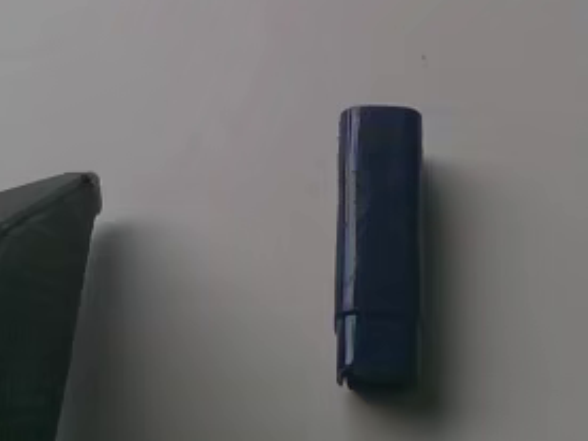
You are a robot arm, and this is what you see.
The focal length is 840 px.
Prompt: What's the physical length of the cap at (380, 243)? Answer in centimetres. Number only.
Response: 3.4

